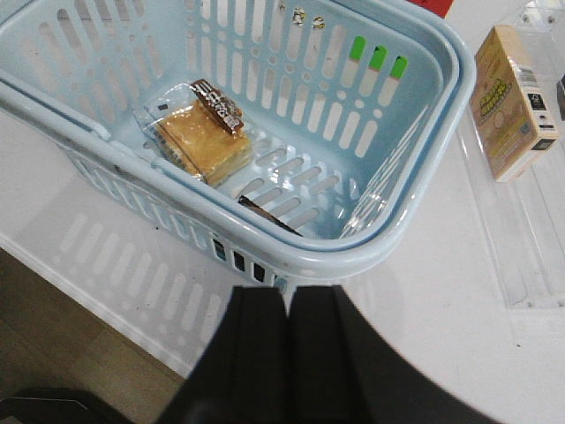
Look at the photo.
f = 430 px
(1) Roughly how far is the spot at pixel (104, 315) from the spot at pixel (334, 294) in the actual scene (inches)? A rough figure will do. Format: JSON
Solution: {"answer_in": 13}
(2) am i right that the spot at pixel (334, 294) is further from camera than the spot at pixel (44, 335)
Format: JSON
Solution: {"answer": false}
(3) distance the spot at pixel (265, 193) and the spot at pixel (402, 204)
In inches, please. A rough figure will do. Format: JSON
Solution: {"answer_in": 9}
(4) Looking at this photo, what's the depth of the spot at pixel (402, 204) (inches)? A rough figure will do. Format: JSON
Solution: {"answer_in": 10}
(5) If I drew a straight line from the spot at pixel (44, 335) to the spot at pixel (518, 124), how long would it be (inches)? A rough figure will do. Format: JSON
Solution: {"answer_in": 44}
